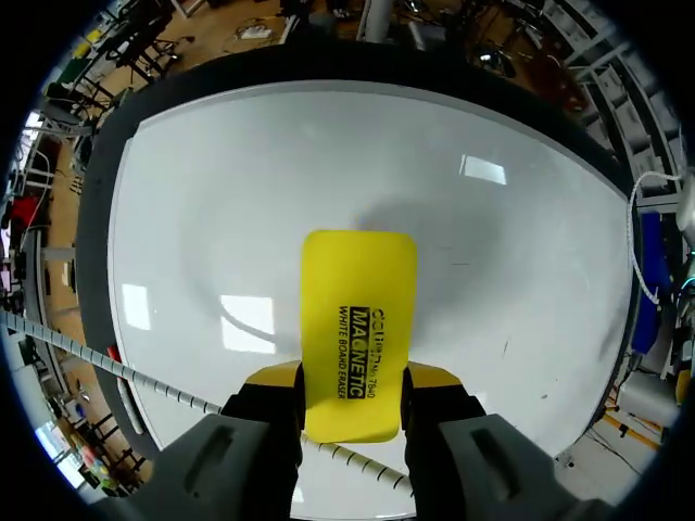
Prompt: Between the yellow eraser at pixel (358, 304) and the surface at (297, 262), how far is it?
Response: Around 94 mm.

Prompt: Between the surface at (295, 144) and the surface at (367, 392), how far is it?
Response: Around 178 mm.

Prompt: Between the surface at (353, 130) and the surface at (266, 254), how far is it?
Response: Around 121 mm.

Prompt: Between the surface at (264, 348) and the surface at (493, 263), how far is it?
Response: Around 208 mm.

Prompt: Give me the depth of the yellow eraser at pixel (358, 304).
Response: Around 87 mm.

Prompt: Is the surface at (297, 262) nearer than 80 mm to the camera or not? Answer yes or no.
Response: No.

